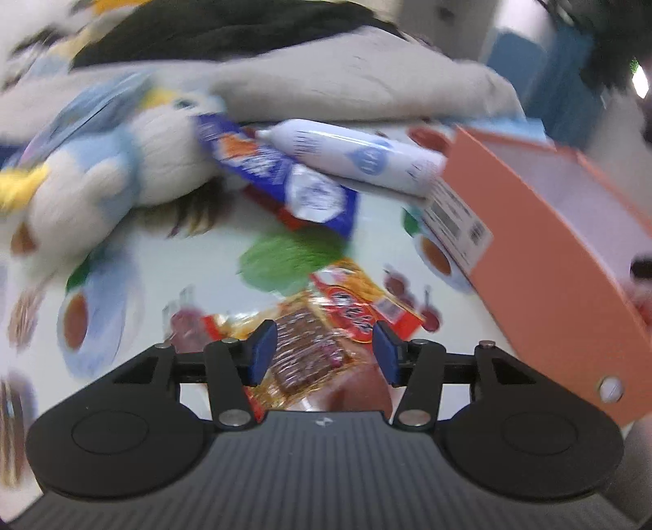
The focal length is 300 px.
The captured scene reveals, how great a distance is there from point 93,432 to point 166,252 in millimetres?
223

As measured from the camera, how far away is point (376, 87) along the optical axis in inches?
17.56

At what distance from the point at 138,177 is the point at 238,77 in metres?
0.228

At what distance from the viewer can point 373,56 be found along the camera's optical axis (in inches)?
20.80

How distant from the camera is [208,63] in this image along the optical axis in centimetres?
39.2

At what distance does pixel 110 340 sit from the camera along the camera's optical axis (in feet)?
0.593

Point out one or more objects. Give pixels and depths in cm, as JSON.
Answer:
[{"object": "blue packet", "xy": [281, 171], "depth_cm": 26.1}, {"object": "white tube", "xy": [354, 155], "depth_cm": 32.2}]

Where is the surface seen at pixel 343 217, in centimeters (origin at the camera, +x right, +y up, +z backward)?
(1.5, 3.3, -26.6)

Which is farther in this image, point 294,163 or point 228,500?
point 294,163

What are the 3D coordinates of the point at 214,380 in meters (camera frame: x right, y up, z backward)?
(-0.030, -0.034, -0.074)

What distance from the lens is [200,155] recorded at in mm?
240

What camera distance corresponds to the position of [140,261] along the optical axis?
9.14 inches

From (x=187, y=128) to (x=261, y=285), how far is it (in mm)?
150

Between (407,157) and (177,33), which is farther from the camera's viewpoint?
(177,33)

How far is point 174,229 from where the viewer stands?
0.860ft

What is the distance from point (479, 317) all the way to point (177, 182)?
11.67 inches

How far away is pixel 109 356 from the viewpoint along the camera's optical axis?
172mm

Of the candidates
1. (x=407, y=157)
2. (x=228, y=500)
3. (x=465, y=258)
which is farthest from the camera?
(x=407, y=157)
